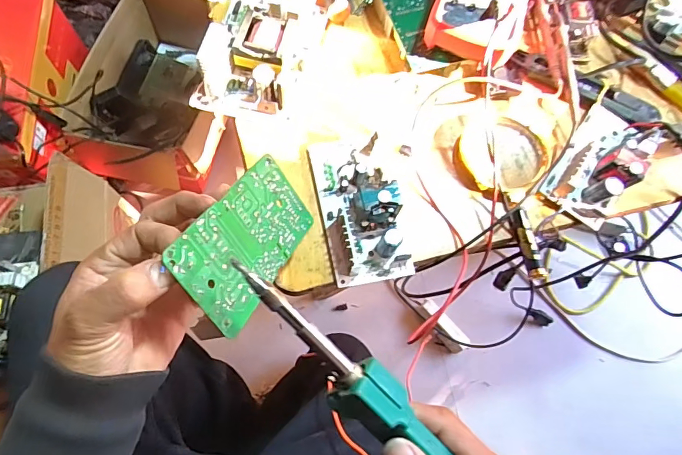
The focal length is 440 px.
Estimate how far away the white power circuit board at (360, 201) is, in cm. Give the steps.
Edge pixels: (344, 142), (374, 282)
Physical size ~ 13.1 cm
Apparent size = sqrt((374 - 344)**2 + (282 - 142)**2) = 143 px
Depth = focal length * physical size / apparent size = 440 * 13.1 / 143 = 40.3 cm
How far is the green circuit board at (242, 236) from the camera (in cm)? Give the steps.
Edge pixels: (193, 301), (298, 196)
Physical size ~ 10.5 cm
Apparent size = sqrt((298 - 193)**2 + (301 - 196)**2) = 148 px
Depth = focal length * physical size / apparent size = 440 * 10.5 / 148 = 31.2 cm
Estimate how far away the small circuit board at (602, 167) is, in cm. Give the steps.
Edge pixels: (657, 131), (594, 230)
Physical size ~ 11.4 cm
Apparent size = sqrt((657 - 594)**2 + (230 - 131)**2) = 117 px
Depth = focal length * physical size / apparent size = 440 * 11.4 / 117 = 42.9 cm
